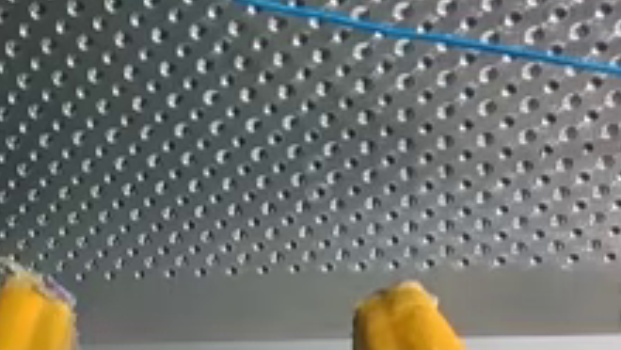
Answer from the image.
Estimate the real-world distance between the point at (69, 119) and the point at (111, 162). Give it in mm.
Answer:
The real-world distance between the point at (69, 119) and the point at (111, 162) is approximately 36 mm.
What's the straight distance from the point at (582, 326) over to the point at (122, 38) in mm?
Answer:
The distance from the point at (582, 326) to the point at (122, 38) is 332 mm.
Hey, which is nearer the camera, the point at (368, 74) or the point at (467, 292)?
Answer:
Weighing the point at (368, 74) against the point at (467, 292) for camera distance, the nearer is the point at (368, 74).
Estimate how far the point at (368, 74) lies from the point at (467, 292) in the physical scene. Give it in mm.
Answer:
The direct distance between the point at (467, 292) and the point at (368, 74) works out to 170 mm.
Estimate depth: the point at (69, 119). Give it in mm.
Answer:
The camera depth at the point at (69, 119) is 460 mm.
I'd like the distance from the camera to the point at (122, 38). Give it in mm.
Answer:
In this image, the depth of the point at (122, 38) is roughly 433 mm.
How far from the camera would you say the point at (582, 326) is in mm?
Answer:
From the lens, the point at (582, 326) is about 550 mm away.
